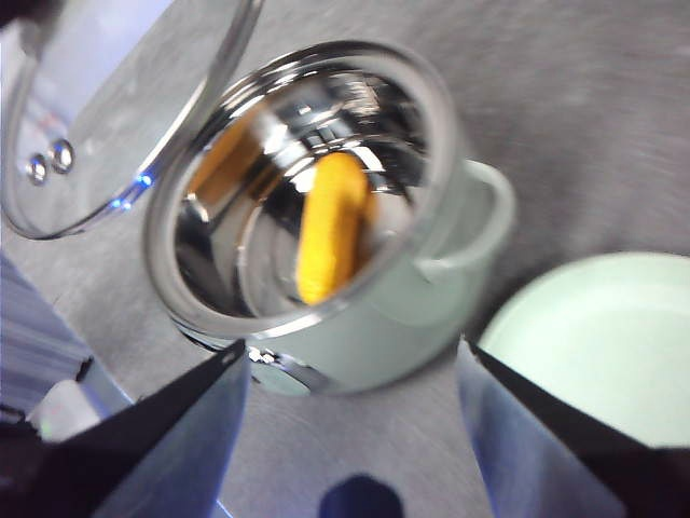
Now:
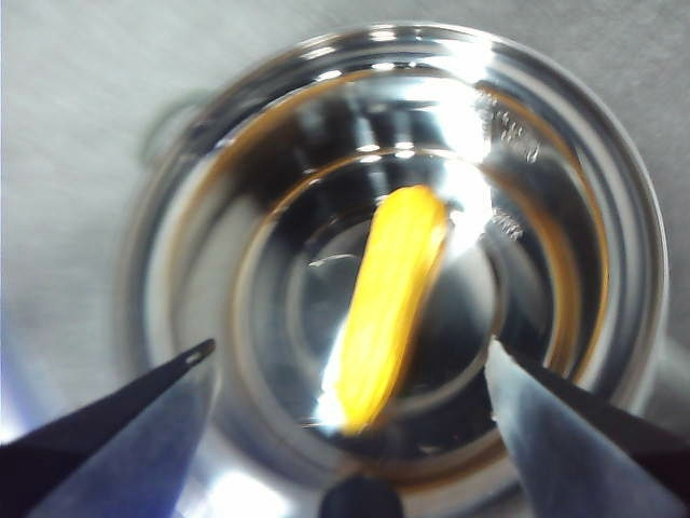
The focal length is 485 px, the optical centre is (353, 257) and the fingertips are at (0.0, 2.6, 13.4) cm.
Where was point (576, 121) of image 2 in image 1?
[385, 63]
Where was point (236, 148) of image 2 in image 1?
[219, 151]
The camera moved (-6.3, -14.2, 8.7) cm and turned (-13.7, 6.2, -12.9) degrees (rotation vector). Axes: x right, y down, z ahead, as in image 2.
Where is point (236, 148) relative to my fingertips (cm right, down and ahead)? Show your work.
Match in image 1: (219, 151)
Lens distortion: small
With the camera's turn undone = (219, 151) rotated by (13.7, -6.2, 12.9) degrees = (190, -24)
Disparity in y = -24 - 148 = -172 px
Pixels from centre = -24 - 257 = -281 px
Depth = (focal length * move down - pixels from centre * move ahead) / disparity = (485 * (-14.2) - (-281) * 8.7) / (-172) = (-6887 - (-2444.7)) / (-172) = -4442.3 / (-172) = 25.8 cm
Right of the camera = (x - centre x) * depth / focal length = (236 - 353) * 25.8 / 485 = -6.2 cm
Down from the camera = (y - centre y) * depth / focal length = (148 - 257) * 25.8 / 485 = -5.8 cm
From the fingertips = (right, down, depth) - fingertips = (-6.2, -5.8, 25.8) - (0.0, 2.6, 13.4) = (-6.2, -8.4, 12.4) cm
Between the fingers? no
